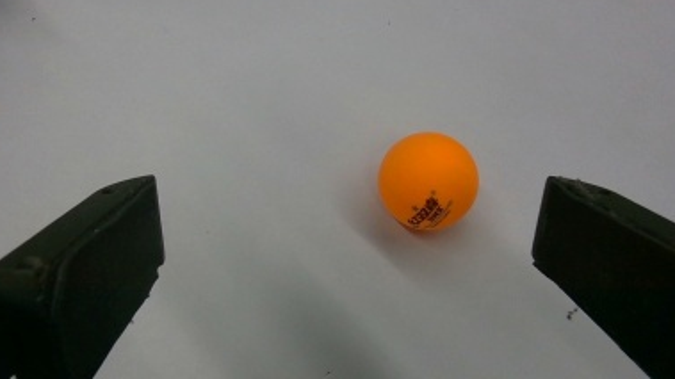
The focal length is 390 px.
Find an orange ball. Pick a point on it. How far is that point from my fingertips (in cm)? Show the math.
Where the fingertips would meet: pixel (345, 187), depth ~ 11.2 cm
Orange ball: pixel (428, 182), depth ~ 14.2 cm
Ahead = object depth - fingertip depth = 14.2 - 11.2 = 3.0 cm
Right of the fingertips ~ 3.3 cm
Down from the fingertips ~ 0.0 cm
Distance = sqrt(ahead**2 + right**2 + down**2) = sqrt(3.0**2 + 3.3**2 + 0.0**2) = 4.5 cm
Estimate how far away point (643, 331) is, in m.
0.07
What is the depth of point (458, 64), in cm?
22.1
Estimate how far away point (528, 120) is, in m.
0.20
